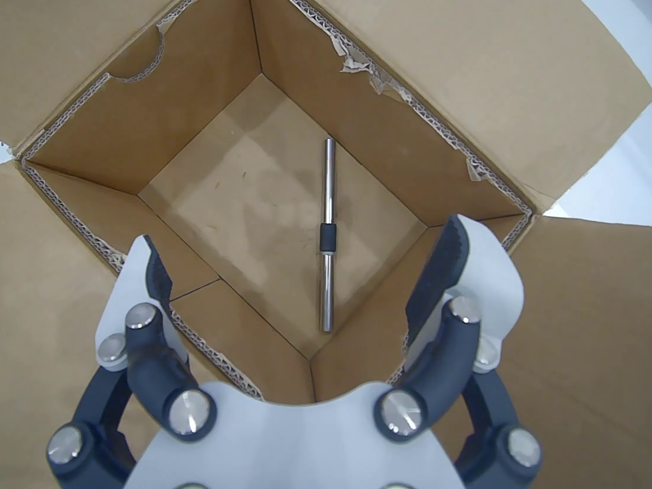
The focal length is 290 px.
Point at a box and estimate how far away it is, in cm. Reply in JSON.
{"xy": [164, 75], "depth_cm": 23.5}
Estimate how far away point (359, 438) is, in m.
0.054
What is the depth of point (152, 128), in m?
0.274
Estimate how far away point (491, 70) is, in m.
0.187
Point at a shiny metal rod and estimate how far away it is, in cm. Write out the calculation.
Pixel: (328, 232)
Edges: (327, 332), (329, 137)
Apparent size = sqrt((329 - 327)**2 + (332 - 137)**2) = 195 px
True size ~ 22.0 cm
Distance = focal length * true size / apparent size = 290 * 22.0 / 195 = 32.7 cm
